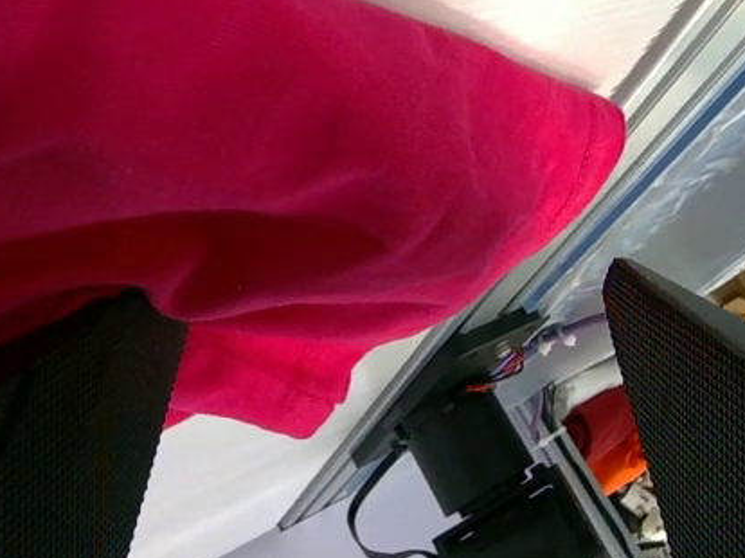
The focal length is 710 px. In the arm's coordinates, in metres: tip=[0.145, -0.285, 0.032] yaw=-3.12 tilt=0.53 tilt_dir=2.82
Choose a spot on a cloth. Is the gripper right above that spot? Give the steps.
Cloth: at (90, 103)
Where the gripper would land: (394, 270)
Gap right in the picture ~ -0.036 m
Gap up in the picture ~ 0.069 m
Picture right, in the arm's axes = (cos(yaw), sin(yaw)) = (cos(-3.12), sin(-3.12)) = (-1.000, -0.022)
Picture up, in the arm's axes = (-sin(yaw), cos(yaw)) = (0.022, -1.000)
Move = gap right * picture right + gap up * picture up = -0.036 * (-1.000, -0.022) + 0.069 * (0.022, -1.000) = (0.038, -0.068) m
New position = tip + move = (0.145, -0.285) + (0.038, -0.068) = (0.183, -0.353) m
Distance to move = sqrt(0.038**2 + (-0.068)**2) = 0.078 m
Lined up (within 0.02 m)? 0.078 >= 0.02, so no
